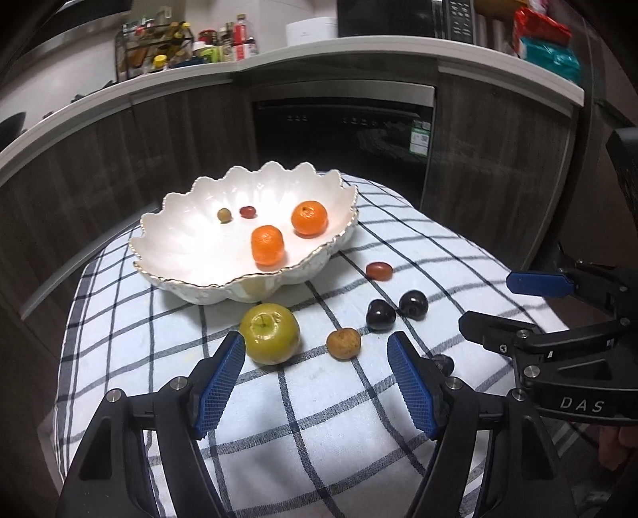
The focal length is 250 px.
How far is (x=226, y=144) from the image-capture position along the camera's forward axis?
0.72m

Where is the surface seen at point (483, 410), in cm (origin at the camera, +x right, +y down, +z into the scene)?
(5.8, 4.9, 6.0)

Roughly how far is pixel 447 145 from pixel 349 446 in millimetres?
572

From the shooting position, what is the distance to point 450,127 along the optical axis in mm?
408

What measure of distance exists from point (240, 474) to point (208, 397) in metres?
0.10

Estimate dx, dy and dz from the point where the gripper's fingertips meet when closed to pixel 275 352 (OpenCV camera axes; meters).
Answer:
(-0.029, 0.023, 0.037)

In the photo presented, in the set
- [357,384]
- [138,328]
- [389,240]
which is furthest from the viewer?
[389,240]

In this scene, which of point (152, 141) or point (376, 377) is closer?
point (376, 377)

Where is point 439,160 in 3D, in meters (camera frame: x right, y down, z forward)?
(0.284, -0.255, 0.472)

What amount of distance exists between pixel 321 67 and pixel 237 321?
643 millimetres

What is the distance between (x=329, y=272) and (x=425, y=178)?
419 millimetres

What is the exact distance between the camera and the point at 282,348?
16.9 centimetres

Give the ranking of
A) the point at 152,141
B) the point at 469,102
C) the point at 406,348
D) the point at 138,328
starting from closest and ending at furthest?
the point at 406,348
the point at 138,328
the point at 469,102
the point at 152,141

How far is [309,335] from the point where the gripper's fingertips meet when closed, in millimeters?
82

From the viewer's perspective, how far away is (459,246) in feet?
0.94

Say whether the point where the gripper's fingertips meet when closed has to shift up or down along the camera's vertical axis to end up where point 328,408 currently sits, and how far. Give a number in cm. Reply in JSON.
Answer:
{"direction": "down", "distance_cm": 6.5}

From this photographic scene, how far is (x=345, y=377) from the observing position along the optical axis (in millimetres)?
178

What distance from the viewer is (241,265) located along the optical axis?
10.93 inches

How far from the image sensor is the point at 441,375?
7.9 centimetres

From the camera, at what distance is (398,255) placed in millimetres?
284

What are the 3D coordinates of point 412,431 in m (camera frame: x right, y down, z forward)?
(0.069, 0.113, 0.137)

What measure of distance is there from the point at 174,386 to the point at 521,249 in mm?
673

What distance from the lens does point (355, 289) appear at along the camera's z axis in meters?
0.25

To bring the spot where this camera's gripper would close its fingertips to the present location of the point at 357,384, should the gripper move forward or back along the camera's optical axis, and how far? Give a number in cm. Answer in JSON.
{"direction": "forward", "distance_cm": 4.1}

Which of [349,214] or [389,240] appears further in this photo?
[389,240]

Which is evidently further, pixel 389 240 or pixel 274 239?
pixel 389 240

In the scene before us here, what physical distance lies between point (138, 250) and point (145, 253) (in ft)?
0.03
